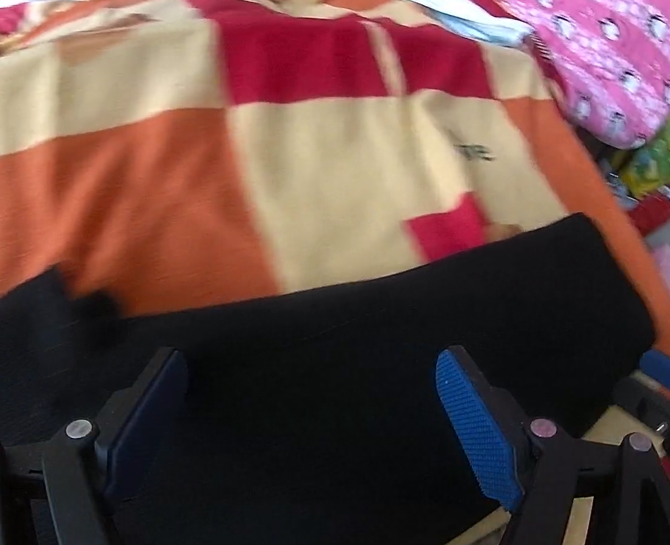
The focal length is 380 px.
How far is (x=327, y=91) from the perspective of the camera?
230 mm

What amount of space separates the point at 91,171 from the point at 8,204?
54mm

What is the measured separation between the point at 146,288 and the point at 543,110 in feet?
1.219

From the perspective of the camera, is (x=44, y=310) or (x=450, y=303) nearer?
(x=44, y=310)

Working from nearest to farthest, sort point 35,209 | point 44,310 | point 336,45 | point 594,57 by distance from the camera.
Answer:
point 44,310, point 35,209, point 336,45, point 594,57

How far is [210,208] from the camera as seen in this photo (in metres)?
0.183

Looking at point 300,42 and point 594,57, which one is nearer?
point 300,42

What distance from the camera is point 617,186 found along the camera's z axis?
3.494ft

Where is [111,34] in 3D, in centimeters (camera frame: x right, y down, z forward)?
(-14.0, -15.0, 17.3)

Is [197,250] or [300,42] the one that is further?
[300,42]

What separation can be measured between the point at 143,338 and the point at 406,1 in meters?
0.523

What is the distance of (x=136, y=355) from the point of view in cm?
11.4

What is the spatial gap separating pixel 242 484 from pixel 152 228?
4.93 inches

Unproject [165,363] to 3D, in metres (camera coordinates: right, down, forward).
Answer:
(-0.047, 0.026, 0.097)

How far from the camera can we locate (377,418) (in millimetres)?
130

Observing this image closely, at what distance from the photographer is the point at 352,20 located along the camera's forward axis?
0.796 ft

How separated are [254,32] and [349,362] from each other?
0.696 ft

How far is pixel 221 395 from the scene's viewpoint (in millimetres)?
119

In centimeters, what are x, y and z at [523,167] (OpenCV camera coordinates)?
(15.5, -8.2, 27.1)

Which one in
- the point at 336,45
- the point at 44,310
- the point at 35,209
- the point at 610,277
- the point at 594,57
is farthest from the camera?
the point at 594,57

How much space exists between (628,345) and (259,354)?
0.214 meters

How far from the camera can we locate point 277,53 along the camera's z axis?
8.49 inches

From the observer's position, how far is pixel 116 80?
176mm
